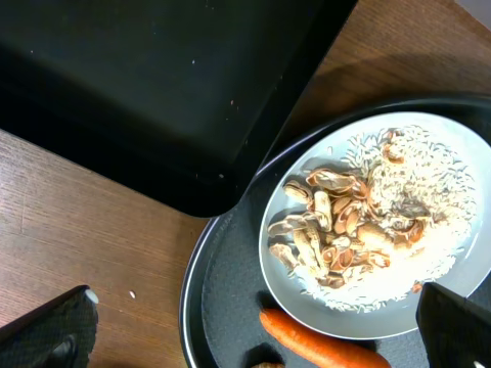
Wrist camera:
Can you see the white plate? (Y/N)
Y

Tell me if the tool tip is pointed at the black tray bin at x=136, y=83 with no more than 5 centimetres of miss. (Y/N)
N

